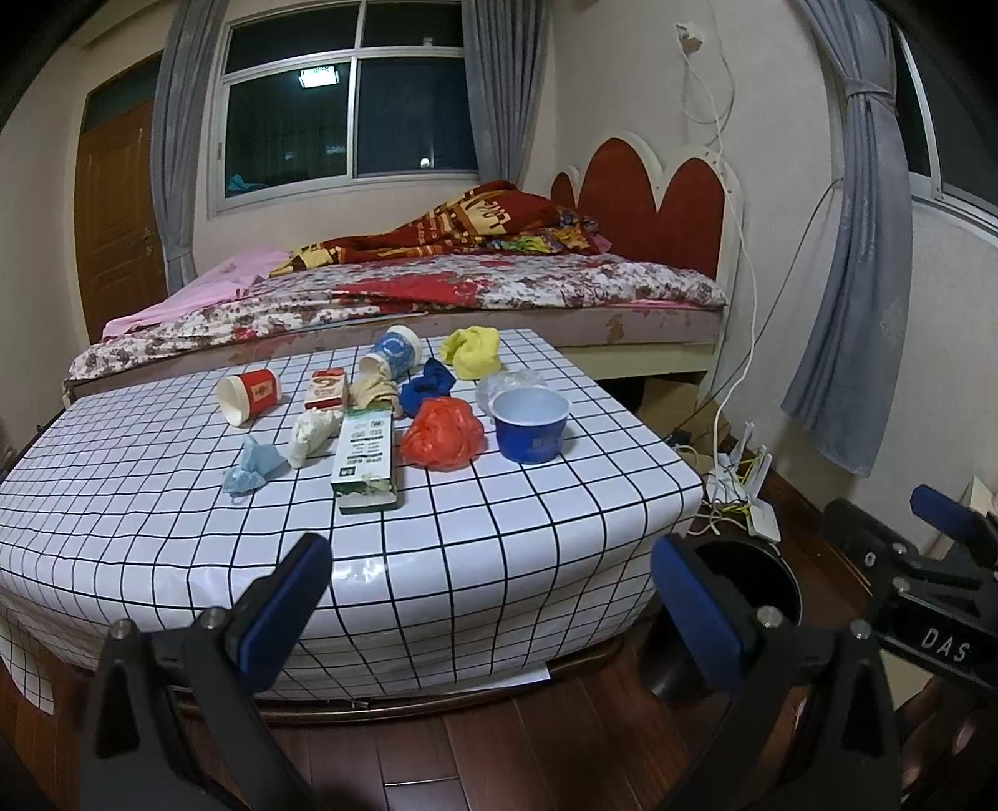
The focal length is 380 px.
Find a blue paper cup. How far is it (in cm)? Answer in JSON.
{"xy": [393, 353], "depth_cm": 52.7}
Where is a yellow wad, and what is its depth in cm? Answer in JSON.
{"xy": [473, 353], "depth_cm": 53.2}
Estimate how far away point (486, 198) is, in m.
1.590
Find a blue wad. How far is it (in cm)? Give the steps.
Position in the image: (426, 387)
Edges: (403, 412), (447, 369)
Size in the image = sqrt((447 - 403)^2 + (412 - 369)^2) = 62 px
True size ≈ 7.3 cm
Distance = focal length * true size / size in the image = 380 * 7.3 / 62 = 44.7 cm
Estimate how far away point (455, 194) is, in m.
1.932
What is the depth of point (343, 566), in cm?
26.5
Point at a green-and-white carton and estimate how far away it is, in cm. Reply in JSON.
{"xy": [365, 459], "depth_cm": 32.4}
